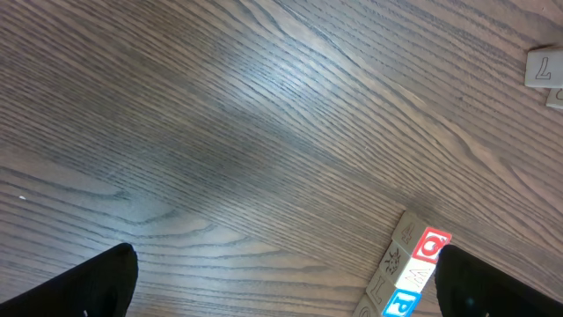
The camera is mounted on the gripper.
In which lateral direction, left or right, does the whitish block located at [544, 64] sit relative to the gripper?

Right.

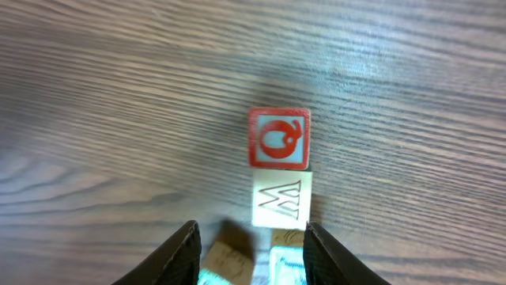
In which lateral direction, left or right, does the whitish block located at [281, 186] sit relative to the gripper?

Right.

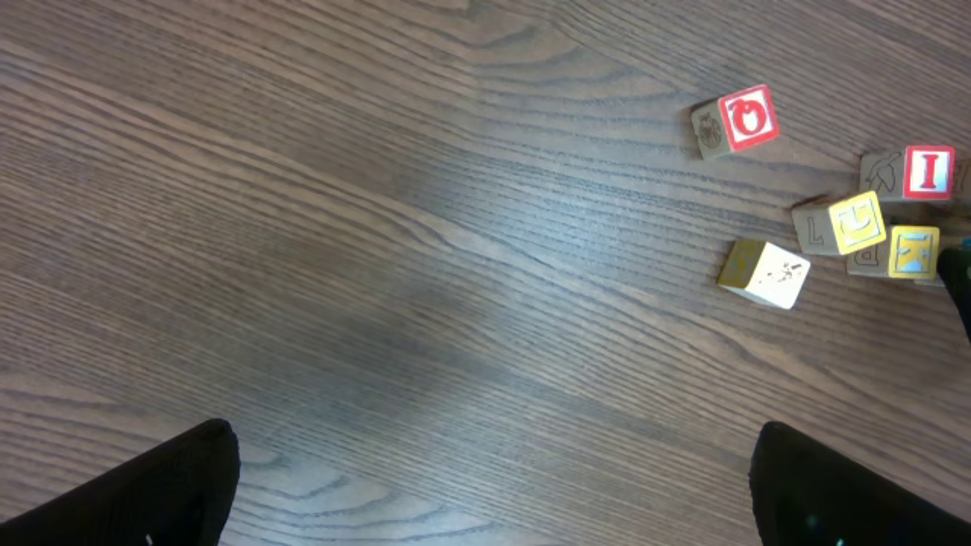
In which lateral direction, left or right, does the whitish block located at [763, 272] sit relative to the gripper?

Right.

